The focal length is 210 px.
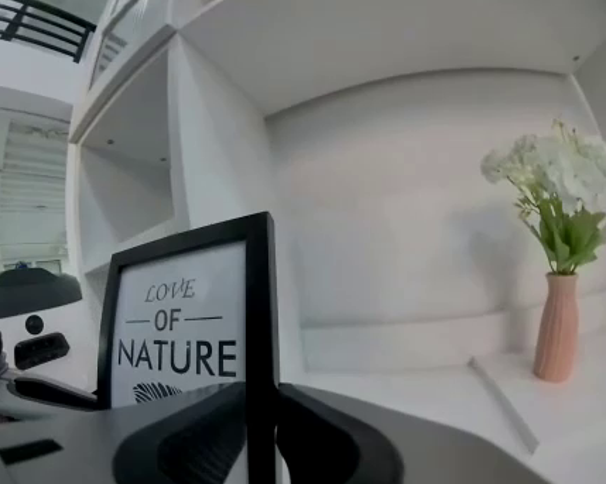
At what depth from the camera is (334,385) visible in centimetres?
33.7

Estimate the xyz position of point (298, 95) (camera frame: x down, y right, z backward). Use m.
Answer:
(-0.277, 0.000, -0.378)

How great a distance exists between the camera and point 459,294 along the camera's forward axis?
0.31 m

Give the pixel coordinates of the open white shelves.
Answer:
(410, 13)

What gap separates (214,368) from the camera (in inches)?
3.91

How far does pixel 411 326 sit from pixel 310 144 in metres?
0.36

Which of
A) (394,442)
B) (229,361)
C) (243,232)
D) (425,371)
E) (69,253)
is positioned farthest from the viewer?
(69,253)

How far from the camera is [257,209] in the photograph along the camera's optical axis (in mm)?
288

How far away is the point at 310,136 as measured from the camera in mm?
398

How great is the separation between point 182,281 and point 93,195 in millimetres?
348

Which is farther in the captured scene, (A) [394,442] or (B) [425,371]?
(B) [425,371]

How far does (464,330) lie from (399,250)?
0.17 m

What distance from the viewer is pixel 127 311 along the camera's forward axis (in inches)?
4.55

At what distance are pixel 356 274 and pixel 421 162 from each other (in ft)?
0.71

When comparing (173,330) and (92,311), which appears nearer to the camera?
(173,330)

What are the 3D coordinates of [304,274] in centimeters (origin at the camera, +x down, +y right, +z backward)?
(5.9, 0.3, -38.8)

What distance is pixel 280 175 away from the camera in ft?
1.34

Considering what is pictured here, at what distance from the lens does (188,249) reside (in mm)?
128
